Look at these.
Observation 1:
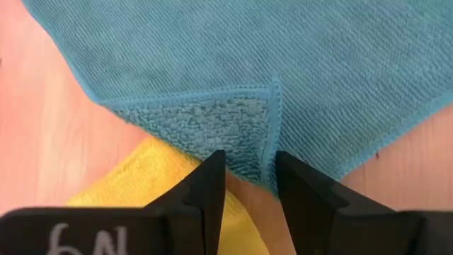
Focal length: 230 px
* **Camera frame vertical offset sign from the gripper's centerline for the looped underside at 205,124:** Up
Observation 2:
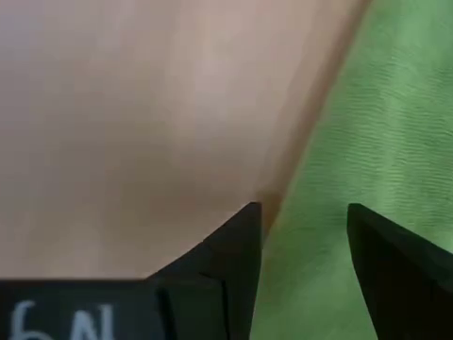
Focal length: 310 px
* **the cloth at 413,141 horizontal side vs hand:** Right
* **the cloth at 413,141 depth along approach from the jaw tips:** 1.0 inches
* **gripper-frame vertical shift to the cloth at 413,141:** Up: 0.9 inches
